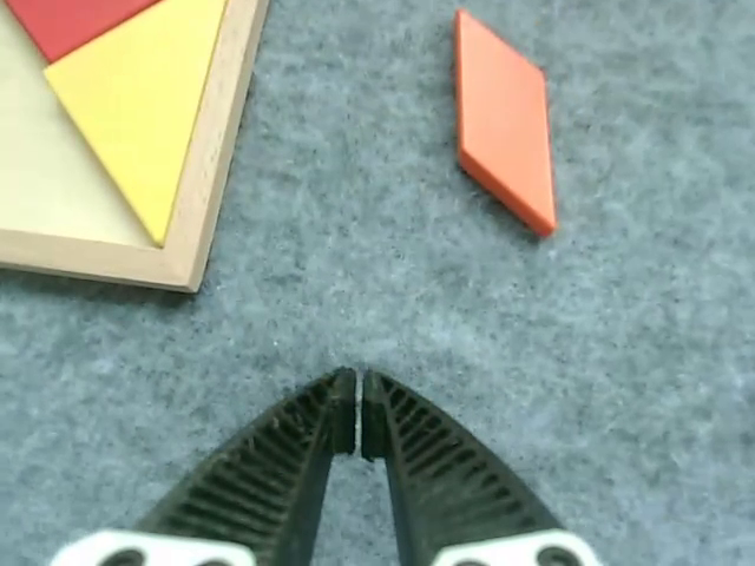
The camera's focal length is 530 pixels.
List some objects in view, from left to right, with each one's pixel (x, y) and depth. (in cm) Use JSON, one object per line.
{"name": "wooden puzzle tray", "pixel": [117, 146], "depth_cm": 15.2}
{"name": "yellow triangle block", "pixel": [135, 92], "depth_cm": 15.6}
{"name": "orange parallelogram block", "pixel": [504, 129], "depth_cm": 15.2}

